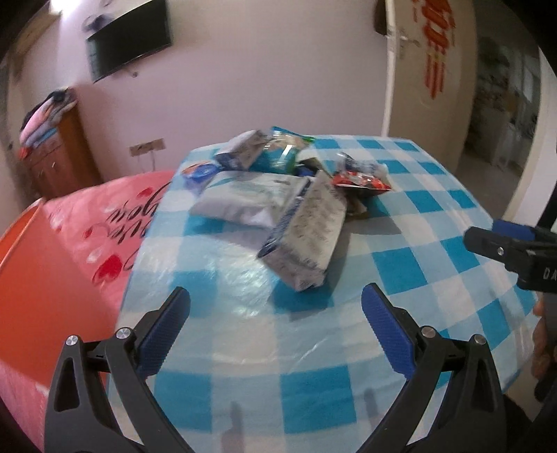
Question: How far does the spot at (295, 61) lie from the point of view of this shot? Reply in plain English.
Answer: 41.5 inches from the camera.

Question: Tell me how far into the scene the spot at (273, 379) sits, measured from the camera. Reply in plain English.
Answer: Approximately 5.7 inches.

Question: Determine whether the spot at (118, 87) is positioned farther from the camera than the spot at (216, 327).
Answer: yes

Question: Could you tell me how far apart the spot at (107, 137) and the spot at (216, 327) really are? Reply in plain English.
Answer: Close to 76.9 inches.

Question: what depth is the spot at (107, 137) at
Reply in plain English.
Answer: It's roughly 50.2 inches from the lens.

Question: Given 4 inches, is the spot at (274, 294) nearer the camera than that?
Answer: no

